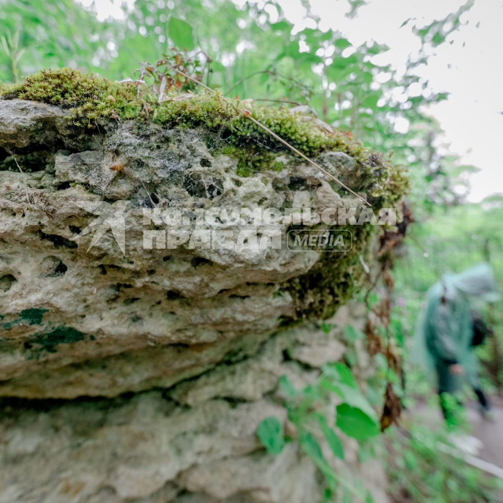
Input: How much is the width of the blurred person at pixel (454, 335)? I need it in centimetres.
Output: Around 62.6 cm across.
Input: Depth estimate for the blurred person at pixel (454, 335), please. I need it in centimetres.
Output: Estimated at 321.9 cm.
